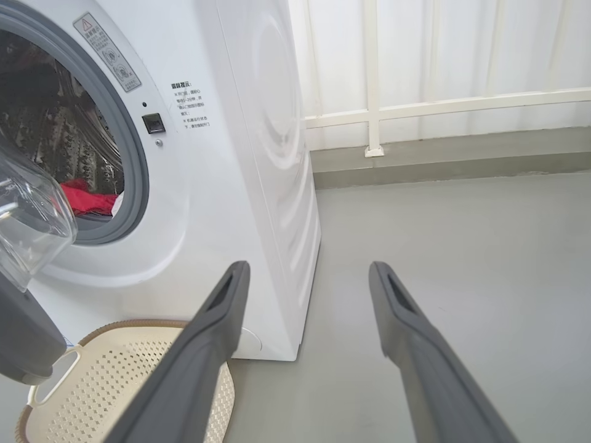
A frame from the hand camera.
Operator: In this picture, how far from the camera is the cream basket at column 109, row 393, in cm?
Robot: 54 cm or so.
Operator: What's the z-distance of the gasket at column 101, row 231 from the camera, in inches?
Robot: It's about 18 in away.
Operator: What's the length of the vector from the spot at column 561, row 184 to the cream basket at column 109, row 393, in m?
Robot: About 1.24 m, straight-line.
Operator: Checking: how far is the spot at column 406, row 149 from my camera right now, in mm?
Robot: It's roughly 1121 mm from the lens.
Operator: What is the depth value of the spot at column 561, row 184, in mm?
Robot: 867 mm.
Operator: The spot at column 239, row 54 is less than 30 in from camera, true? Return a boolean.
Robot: True
